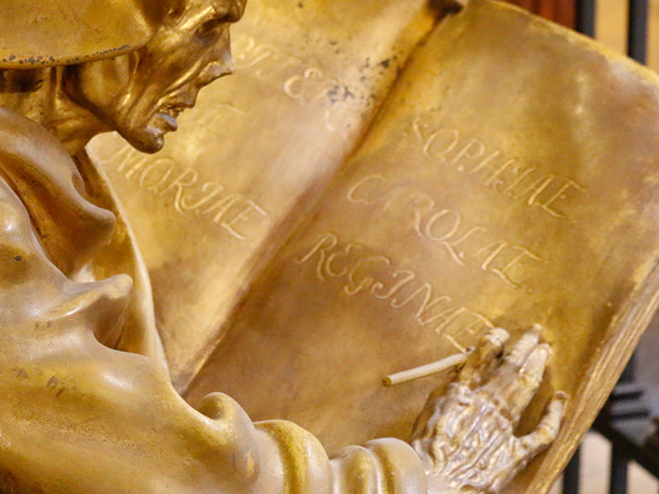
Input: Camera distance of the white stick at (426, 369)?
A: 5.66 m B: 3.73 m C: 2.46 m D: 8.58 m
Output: C: 2.46 m
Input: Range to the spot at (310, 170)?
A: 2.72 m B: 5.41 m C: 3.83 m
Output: A: 2.72 m
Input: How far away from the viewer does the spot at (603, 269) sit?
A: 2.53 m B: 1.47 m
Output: A: 2.53 m
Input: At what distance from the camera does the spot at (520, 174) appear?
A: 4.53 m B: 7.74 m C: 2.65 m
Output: C: 2.65 m
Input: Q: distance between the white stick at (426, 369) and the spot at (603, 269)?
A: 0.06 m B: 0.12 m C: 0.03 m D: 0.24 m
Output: D: 0.24 m
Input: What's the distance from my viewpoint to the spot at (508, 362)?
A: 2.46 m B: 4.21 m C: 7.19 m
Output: A: 2.46 m
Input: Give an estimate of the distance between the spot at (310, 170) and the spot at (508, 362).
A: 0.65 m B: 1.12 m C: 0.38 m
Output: C: 0.38 m
